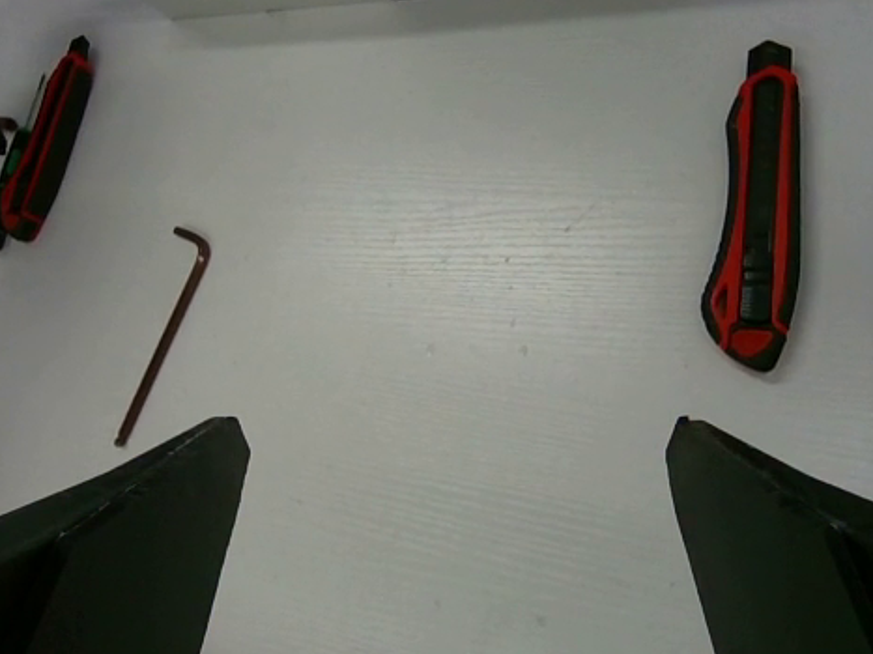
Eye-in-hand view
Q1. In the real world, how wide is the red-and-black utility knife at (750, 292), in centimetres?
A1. Roughly 3.1 centimetres

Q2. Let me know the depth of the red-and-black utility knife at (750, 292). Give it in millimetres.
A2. Roughly 325 millimetres

